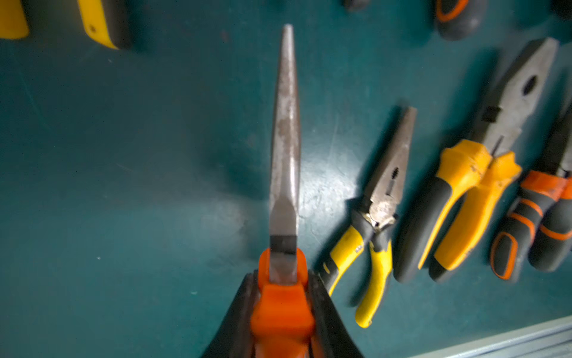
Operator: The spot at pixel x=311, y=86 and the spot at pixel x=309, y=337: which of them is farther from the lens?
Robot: the spot at pixel x=311, y=86
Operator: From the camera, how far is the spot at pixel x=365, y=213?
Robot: 133 mm
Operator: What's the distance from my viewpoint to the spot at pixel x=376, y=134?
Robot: 125 mm
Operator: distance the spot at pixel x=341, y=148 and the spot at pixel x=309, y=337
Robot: 92 mm
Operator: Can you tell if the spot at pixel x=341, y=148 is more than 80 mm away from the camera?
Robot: yes
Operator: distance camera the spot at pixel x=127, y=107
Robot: 99 mm
